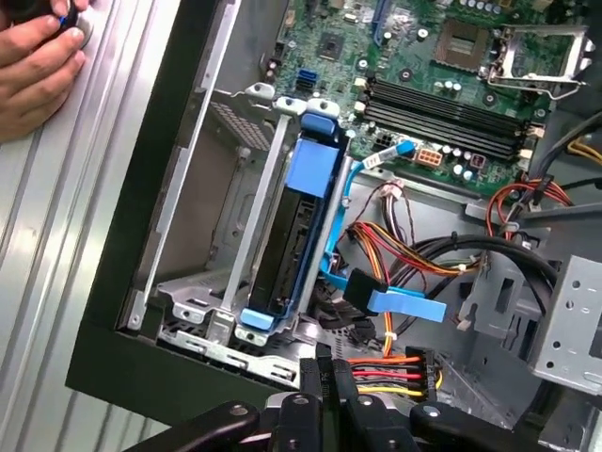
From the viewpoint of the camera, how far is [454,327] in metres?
0.333

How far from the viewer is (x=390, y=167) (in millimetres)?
332

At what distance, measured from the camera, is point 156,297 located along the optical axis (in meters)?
0.188

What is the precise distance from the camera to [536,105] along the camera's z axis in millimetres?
315

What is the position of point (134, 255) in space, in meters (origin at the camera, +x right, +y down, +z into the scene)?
(-0.082, 0.012, 0.182)

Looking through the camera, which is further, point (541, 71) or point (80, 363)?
point (541, 71)

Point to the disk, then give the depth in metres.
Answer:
[300,230], 0.196 metres

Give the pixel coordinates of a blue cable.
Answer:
(405, 303)

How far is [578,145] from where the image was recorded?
279 mm

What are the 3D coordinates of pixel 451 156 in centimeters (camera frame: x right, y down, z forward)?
(12.9, -6.4, 32.0)

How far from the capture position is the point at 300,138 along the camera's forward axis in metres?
0.191

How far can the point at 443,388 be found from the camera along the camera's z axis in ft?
0.820

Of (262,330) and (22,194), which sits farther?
(22,194)

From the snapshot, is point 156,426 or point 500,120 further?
point 156,426

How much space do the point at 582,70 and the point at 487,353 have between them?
0.772 feet

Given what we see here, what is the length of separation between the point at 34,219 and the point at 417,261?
1.211ft

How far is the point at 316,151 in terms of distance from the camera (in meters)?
0.191

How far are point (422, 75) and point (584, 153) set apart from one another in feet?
0.459

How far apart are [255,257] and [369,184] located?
6.79 inches
